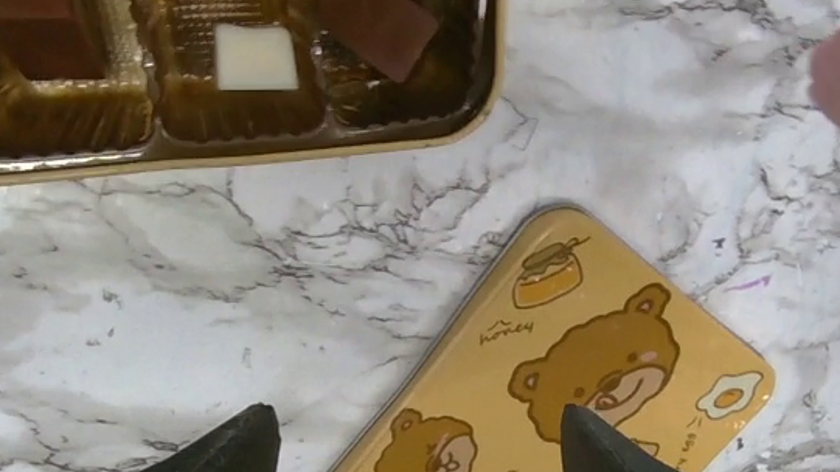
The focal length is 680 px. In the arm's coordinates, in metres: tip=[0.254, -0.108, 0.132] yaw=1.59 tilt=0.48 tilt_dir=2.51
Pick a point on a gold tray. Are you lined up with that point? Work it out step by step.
Gold tray: pixel (143, 160)
Where the gripper would land: (330, 234)
Gap right in the picture ≈ -0.053 m
Gap up in the picture ≈ 0.045 m
Picture right, in the arm's axes = (cos(yaw), sin(yaw)) = (cos(1.59), sin(1.59)) = (-0.019, 1.000)
Picture up, in the arm's axes = (-sin(yaw), cos(yaw)) = (-1.000, -0.019)
Move = gap right × picture right + gap up × picture up = -0.053 × (-0.019, 1.000) + 0.045 × (-1.000, -0.019) = (-0.044, -0.054) m
New position = tip + move = (0.254, -0.108) + (-0.044, -0.054) = (0.210, -0.162) m
Distance to move = √((-0.044)² + (-0.054)²) = 0.070 m
Lined up (within 0.02 m)? 0.070 ≥ 0.02, so no
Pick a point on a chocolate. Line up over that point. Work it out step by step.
Chocolate: pixel (36, 22)
Where the gripper would land: (330, 234)
Gap right in the picture ≈ -0.072 m
Gap up in the picture ≈ 0.077 m
Picture right, in the arm's axes = (cos(yaw), sin(yaw)) = (cos(1.59), sin(1.59)) = (-0.019, 1.000)
Picture up, in the arm's axes = (-sin(yaw), cos(yaw)) = (-1.000, -0.019)
Move = gap right × picture right + gap up × picture up = -0.072 × (-0.019, 1.000) + 0.077 × (-1.000, -0.019) = (-0.076, -0.073) m
New position = tip + move = (0.254, -0.108) + (-0.076, -0.073) = (0.178, -0.181) m
Distance to move = √((-0.076)² + (-0.073)²) = 0.105 m
Lined up already (within 0.02 m)? 0.105 ≥ 0.02, so no
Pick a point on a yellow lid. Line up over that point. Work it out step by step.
Yellow lid: pixel (595, 373)
Where the gripper would land: (330, 234)
Gap right in the picture ≈ 0.116 m
Gap up in the picture ≈ -0.077 m
Picture right, in the arm's axes = (cos(yaw), sin(yaw)) = (cos(1.59), sin(1.59)) = (-0.019, 1.000)
Picture up, in the arm's axes = (-sin(yaw), cos(yaw)) = (-1.000, -0.019)
Move = gap right × picture right + gap up × picture up = 0.116 × (-0.019, 1.000) + (-0.077) × (-1.000, -0.019) = (0.075, 0.117) m
New position = tip + move = (0.254, -0.108) + (0.075, 0.117) = (0.329, 0.009) m
Distance to move = √(0.075² + 0.117²) = 0.139 m
Lined up already (within 0.02 m)? 0.139 ≥ 0.02, so no
